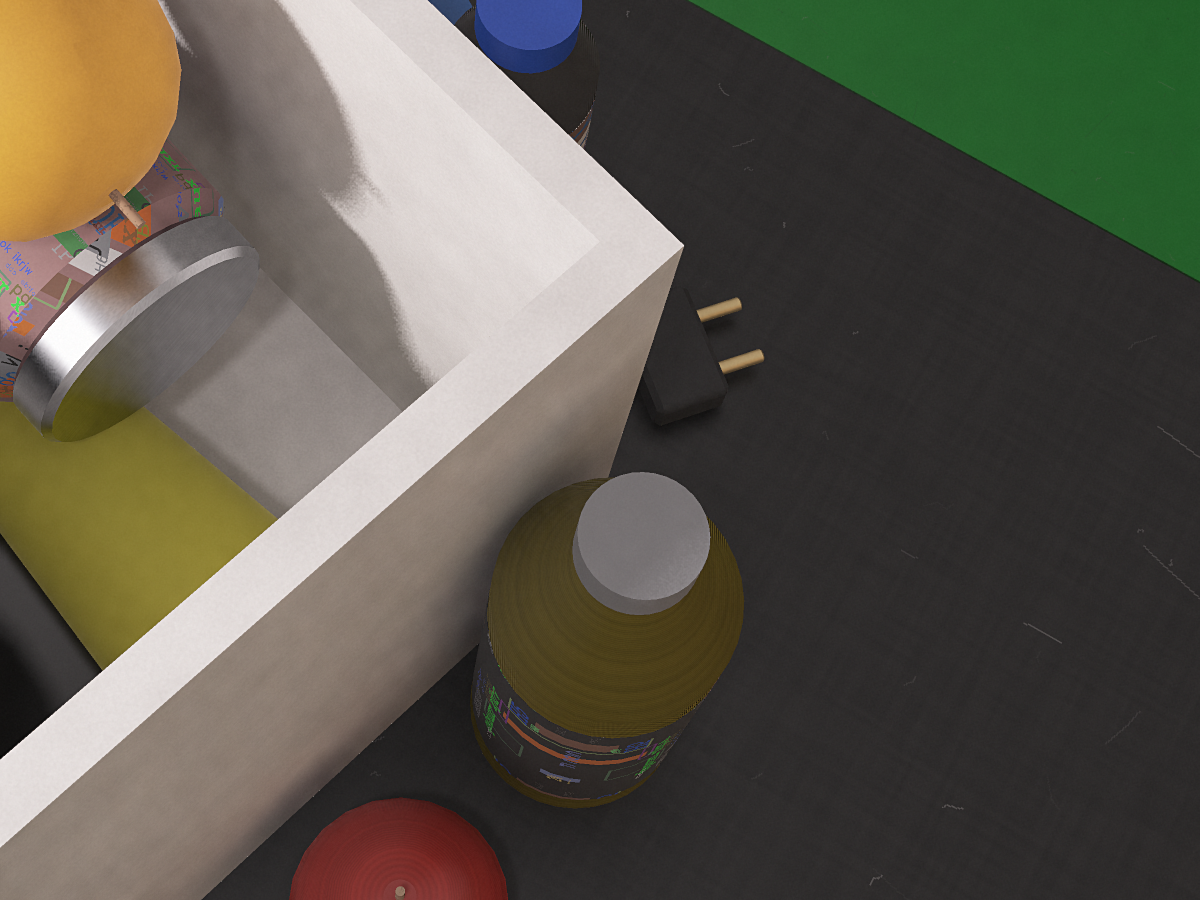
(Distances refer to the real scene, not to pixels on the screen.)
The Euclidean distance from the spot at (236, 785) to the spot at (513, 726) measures 7.9 centimeters.
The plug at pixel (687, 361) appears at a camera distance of 65.4 centimeters.
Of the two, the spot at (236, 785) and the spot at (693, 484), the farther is the spot at (693, 484).
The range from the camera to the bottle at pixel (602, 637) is 48.5 centimeters.
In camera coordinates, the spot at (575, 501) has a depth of 50.5 centimeters.
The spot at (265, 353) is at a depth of 65.3 centimeters.
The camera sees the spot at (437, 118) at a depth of 46.0 centimeters.
